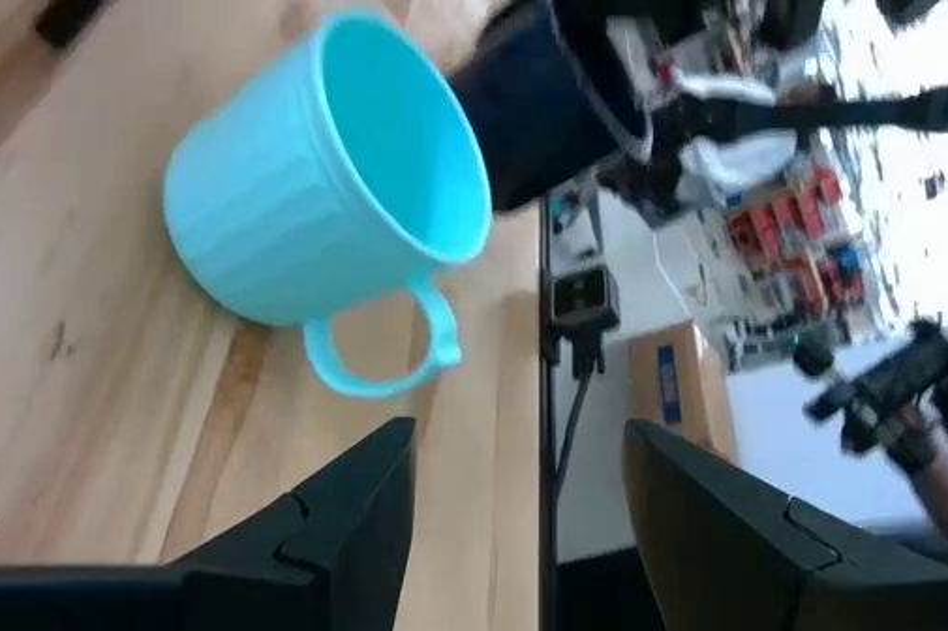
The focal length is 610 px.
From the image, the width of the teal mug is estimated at 11 cm.
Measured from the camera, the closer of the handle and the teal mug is the teal mug.
